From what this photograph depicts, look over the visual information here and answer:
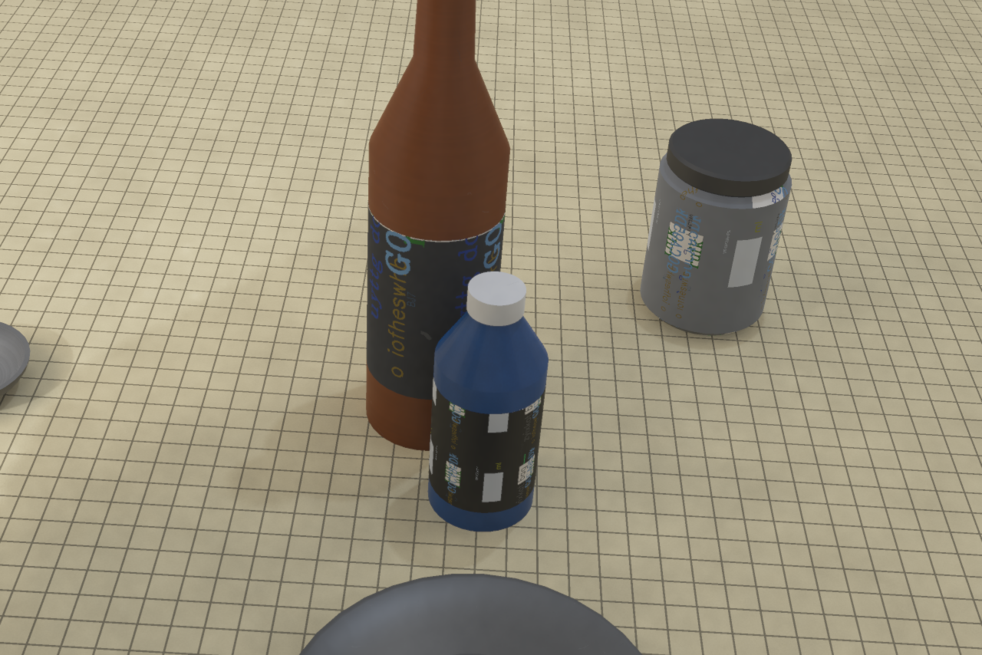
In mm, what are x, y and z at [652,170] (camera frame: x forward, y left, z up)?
(1095, -130, 126)

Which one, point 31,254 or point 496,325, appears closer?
point 496,325

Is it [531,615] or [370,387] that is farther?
[370,387]

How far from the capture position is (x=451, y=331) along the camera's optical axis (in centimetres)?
71.7

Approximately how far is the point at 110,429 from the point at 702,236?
0.39 m

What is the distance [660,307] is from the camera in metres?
0.92

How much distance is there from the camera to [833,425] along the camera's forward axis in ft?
2.81

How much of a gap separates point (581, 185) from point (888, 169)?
263mm

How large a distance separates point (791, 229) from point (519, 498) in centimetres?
39.0

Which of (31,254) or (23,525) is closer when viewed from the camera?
(23,525)

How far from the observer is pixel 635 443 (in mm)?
829

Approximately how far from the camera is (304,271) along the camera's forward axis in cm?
95.2

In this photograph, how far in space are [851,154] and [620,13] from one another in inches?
12.23

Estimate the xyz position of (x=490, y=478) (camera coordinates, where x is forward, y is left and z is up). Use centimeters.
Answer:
(73.7, 0.0, -8.2)

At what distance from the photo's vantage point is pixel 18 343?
33.17 inches

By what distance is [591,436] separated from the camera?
832 millimetres

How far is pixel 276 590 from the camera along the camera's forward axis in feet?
2.36

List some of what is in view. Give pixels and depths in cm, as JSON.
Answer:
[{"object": "jar", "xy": [716, 225], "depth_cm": 86.3}]
